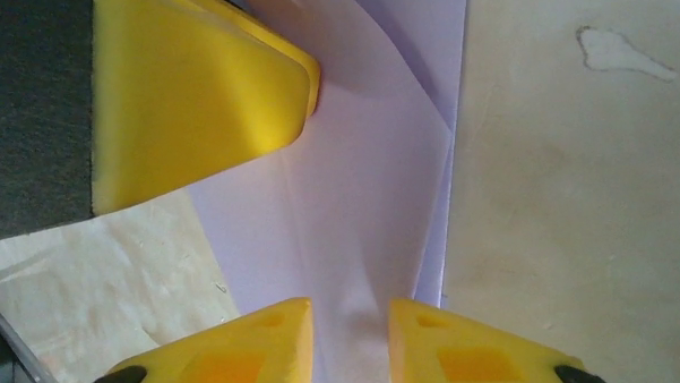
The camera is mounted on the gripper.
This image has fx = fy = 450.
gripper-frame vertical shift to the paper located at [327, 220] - 0.4 centimeters up
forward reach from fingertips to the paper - 3.1 centimeters
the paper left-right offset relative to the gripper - 0.6 centimeters left
